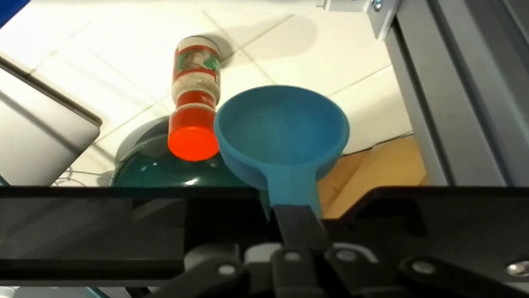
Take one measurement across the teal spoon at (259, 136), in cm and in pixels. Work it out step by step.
Actual size ≈ 5.9 cm
Edge pixels: (215, 120), (334, 165)
Apparent size = √((334 − 215)² + (165 − 120)²) = 127 px
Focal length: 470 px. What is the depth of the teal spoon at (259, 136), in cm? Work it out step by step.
Distance from the camera = focal length × actual size ÷ apparent size = 470 × 5.9 ÷ 127 = 21.8 cm
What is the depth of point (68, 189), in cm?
17.1
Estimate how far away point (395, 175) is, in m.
0.53
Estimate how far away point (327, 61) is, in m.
0.46
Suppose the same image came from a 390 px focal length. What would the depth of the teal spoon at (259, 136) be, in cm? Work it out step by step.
Distance from the camera = focal length × actual size ÷ apparent size = 390 × 5.9 ÷ 127 = 18.1 cm
